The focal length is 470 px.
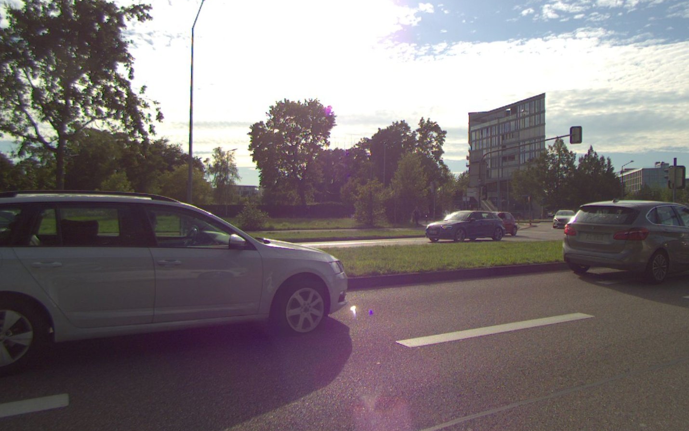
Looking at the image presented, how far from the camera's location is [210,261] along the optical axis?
4.74 metres

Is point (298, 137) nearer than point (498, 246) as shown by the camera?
No

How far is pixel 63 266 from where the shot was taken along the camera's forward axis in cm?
410

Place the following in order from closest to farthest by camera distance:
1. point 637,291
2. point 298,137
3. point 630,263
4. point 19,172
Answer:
1. point 637,291
2. point 630,263
3. point 19,172
4. point 298,137

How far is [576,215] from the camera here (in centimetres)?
952

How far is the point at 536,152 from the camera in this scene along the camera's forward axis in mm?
79116

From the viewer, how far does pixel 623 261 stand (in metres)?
8.78

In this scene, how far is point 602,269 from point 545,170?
74.7 m

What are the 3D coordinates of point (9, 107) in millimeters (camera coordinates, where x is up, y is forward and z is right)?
(4236, 19440, -13707)

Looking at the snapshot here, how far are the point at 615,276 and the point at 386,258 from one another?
448 centimetres

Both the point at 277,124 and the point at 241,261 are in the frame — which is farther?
the point at 277,124

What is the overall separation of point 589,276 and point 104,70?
710 inches

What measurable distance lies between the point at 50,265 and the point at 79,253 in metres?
0.23

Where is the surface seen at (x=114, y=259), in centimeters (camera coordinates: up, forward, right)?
(-38, 431, -206)

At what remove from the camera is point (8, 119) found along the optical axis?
19522mm

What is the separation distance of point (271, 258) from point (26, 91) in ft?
64.8

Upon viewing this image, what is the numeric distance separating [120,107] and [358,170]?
58.5m

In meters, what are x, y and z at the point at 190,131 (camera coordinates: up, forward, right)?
(3.73, 21.82, -7.10)

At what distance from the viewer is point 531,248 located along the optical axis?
41.4 feet

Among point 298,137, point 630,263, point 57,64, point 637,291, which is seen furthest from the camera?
point 298,137

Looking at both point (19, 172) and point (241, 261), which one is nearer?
point (241, 261)

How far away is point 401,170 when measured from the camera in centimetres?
4447

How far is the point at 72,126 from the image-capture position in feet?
64.0
